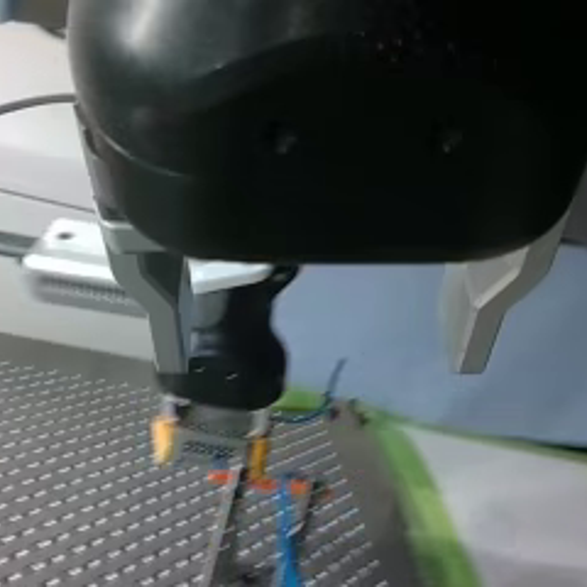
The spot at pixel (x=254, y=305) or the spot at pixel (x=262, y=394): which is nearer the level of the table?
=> spot at pixel (x=262, y=394)
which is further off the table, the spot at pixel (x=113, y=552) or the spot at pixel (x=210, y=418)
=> spot at pixel (x=210, y=418)
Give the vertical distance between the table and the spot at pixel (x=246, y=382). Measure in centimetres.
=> 13.1
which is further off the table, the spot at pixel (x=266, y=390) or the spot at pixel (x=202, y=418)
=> spot at pixel (x=266, y=390)
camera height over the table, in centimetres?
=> 29.0
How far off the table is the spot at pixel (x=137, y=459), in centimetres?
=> 0.0
